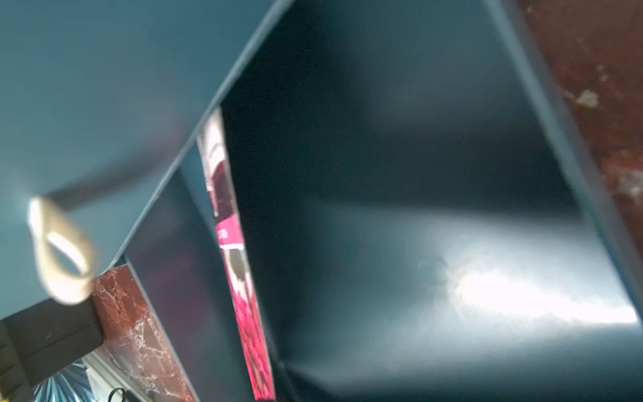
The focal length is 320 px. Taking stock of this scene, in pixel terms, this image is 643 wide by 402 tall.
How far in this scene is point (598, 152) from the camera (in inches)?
4.36

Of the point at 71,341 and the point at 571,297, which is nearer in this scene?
the point at 571,297

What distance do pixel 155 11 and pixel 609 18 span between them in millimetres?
116

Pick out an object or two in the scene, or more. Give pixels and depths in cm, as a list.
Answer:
- bag (242, 305): 13.5 cm

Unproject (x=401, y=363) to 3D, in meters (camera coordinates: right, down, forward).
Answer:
(0.038, 0.075, 0.162)

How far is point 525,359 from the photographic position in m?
0.133

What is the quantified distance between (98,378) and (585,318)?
2.286 feet

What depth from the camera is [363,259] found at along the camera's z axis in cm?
15.7

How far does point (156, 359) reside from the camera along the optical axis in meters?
0.347

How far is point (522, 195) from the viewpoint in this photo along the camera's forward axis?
121 mm

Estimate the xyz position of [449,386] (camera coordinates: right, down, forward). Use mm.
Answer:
(57, 79, 152)

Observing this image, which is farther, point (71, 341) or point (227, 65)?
point (71, 341)

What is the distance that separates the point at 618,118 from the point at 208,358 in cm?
19.5

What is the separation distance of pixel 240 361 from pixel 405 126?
15.5 centimetres

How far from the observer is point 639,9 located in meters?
0.101

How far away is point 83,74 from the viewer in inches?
1.94

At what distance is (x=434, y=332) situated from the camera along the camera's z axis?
14.9 centimetres

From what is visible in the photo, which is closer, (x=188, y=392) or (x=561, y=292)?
(x=561, y=292)
